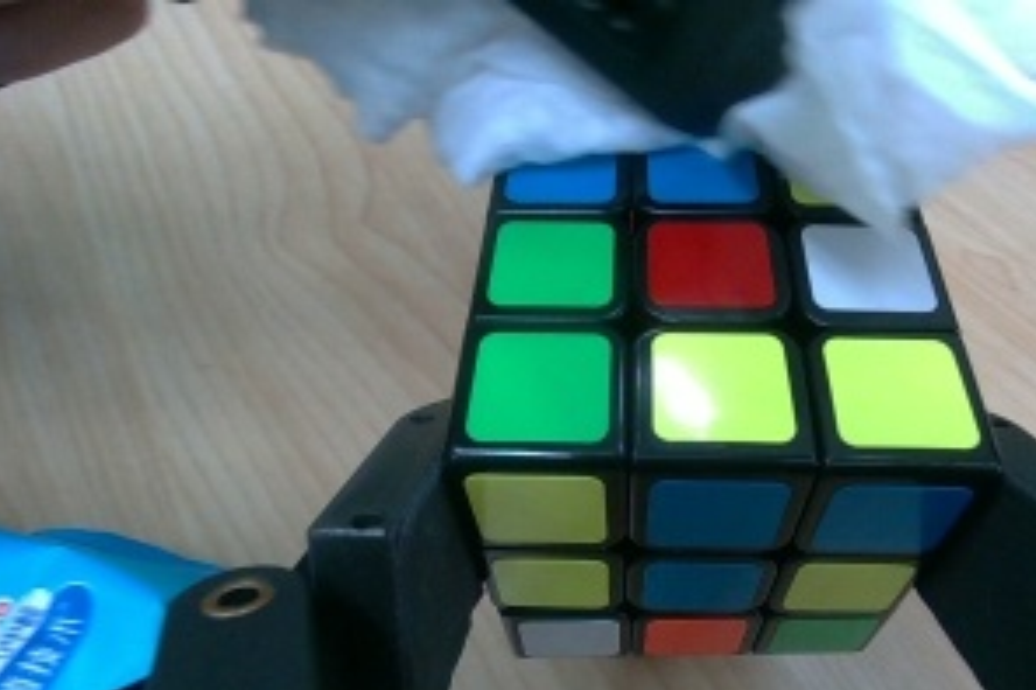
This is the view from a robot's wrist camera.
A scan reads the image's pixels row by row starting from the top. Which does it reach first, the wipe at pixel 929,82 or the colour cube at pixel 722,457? the wipe
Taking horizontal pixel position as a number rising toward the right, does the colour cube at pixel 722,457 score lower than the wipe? yes
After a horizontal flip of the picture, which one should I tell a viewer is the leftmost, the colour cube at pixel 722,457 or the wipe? the wipe
